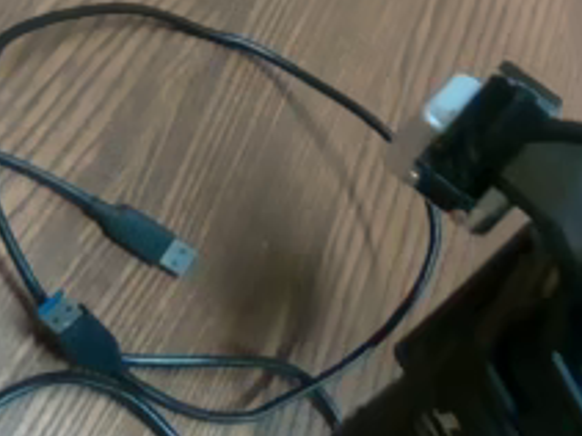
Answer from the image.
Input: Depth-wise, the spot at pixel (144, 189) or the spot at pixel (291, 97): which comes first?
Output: spot at pixel (144, 189)
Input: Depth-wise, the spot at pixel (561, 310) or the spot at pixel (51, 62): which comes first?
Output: spot at pixel (561, 310)
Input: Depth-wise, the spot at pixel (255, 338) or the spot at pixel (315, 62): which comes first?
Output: spot at pixel (255, 338)
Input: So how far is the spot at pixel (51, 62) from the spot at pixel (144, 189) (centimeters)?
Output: 6.5
